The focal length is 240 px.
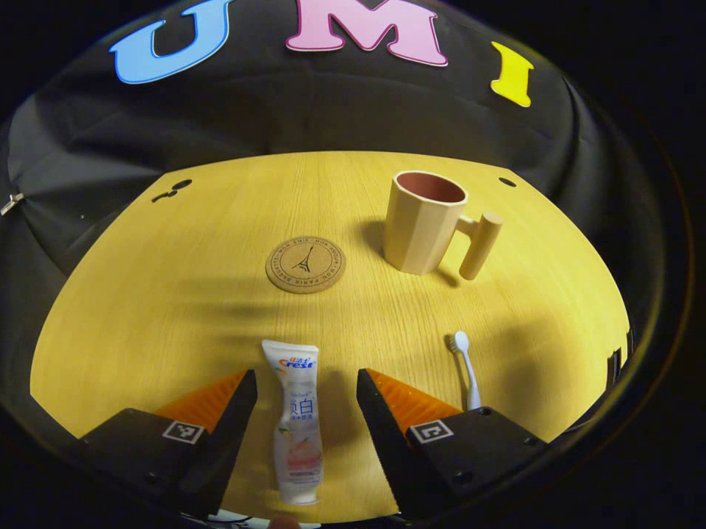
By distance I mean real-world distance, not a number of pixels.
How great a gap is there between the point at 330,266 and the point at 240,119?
0.49 metres

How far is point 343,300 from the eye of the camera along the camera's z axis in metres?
0.23

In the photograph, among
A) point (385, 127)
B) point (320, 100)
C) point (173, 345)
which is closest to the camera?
point (173, 345)

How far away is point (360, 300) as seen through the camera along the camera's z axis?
23.6cm

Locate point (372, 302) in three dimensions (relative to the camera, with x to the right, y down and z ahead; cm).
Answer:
(2.0, 4.3, 23.4)

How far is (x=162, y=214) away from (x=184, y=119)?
308 mm

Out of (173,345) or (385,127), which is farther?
(385,127)

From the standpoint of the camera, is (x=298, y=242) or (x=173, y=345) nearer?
(x=173, y=345)

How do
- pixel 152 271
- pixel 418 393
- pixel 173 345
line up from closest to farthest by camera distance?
pixel 418 393
pixel 173 345
pixel 152 271

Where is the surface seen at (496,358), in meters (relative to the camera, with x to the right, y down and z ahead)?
(0.152, 0.104, 0.191)

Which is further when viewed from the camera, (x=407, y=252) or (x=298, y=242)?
(x=298, y=242)

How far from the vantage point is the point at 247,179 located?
0.42 meters

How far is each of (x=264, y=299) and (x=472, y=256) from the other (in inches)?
8.66

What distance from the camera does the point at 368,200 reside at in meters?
0.37

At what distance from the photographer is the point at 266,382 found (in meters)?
0.16

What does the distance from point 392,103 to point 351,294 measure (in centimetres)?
51.6

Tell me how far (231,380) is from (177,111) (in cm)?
64.5

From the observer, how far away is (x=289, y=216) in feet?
1.09

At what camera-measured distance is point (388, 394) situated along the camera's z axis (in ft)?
0.37

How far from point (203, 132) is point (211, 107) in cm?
8.6

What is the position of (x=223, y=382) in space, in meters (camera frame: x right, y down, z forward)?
(-0.073, 0.080, 0.107)

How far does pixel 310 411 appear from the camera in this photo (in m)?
0.14

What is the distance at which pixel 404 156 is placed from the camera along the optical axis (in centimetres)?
54.9
